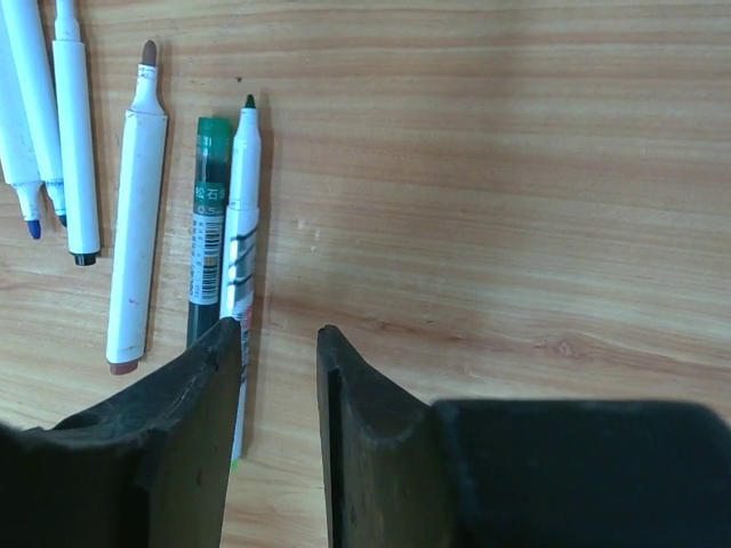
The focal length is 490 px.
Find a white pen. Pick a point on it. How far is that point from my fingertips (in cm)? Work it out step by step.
Where the fingertips would meet: at (277, 330), depth ≈ 14.9 cm
White pen: at (145, 126), depth ≈ 14.6 cm
Forward = object depth - fingertip depth = 14.6 - 14.9 = -0.3 cm
Right of the fingertips ≈ -3.9 cm
Down from the fingertips ≈ -6.1 cm
Straight-line distance = √(forward² + right² + down²) = √((-0.3)² + (-3.9)² + (-6.1)²) = 7.2 cm
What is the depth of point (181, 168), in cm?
15.7
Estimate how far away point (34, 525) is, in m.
0.041
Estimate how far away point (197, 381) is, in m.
0.095
